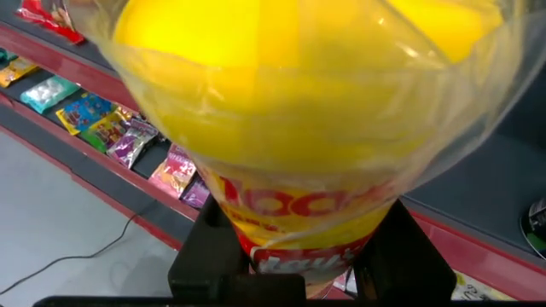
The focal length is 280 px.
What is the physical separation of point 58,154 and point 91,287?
2.051 ft

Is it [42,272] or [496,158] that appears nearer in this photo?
[496,158]

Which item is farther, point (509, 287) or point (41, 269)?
point (41, 269)

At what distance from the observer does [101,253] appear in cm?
115.3

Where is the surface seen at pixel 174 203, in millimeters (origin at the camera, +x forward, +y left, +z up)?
(755, 261, -131)

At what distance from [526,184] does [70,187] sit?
155.9cm

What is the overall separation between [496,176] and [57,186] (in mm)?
1590

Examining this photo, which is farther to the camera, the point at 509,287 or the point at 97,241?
the point at 97,241

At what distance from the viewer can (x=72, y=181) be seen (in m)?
1.31

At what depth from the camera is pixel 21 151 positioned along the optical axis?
55.25 inches

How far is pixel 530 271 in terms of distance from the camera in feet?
0.80

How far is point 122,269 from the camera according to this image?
111.9cm

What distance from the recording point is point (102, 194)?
3.946 ft

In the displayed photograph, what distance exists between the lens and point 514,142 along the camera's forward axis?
31.7cm

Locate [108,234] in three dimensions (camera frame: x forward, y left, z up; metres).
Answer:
(1.180, 0.683, -0.337)

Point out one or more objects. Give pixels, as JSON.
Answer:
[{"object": "yellow lid", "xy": [290, 94]}]

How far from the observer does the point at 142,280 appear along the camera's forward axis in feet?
3.59

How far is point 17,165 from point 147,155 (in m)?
1.02
